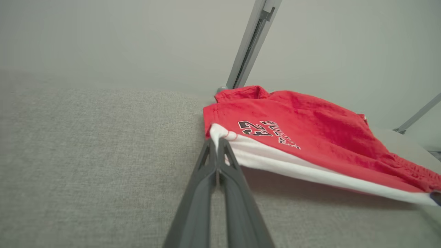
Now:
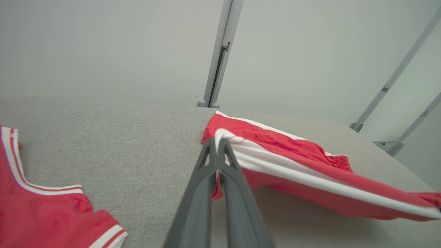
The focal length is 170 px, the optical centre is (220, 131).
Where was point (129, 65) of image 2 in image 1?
[133, 29]
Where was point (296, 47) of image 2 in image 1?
[361, 24]
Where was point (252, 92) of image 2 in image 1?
[290, 81]
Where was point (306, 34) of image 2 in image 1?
[379, 7]
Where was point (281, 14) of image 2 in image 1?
out of view
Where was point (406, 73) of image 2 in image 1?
out of view
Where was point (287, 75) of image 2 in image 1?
[339, 62]
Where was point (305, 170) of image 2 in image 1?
moved
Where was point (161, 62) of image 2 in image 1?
[176, 29]
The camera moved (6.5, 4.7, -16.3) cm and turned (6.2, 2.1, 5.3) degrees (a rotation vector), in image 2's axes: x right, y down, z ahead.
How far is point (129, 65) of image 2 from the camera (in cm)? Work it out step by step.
Match in image 1: (133, 29)
Lens distortion: small
With the camera's turn undone = (133, 29) rotated by (-6.2, -2.1, -5.3) degrees = (122, 59)
Disparity in x = 122 - 129 = -7 px, too small to triangulate
Depth by eye ~ 63.7 cm
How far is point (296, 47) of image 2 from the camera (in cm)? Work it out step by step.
Match in image 1: (361, 24)
Lens distortion: too large to triangulate
Depth by eye ~ 72.2 cm
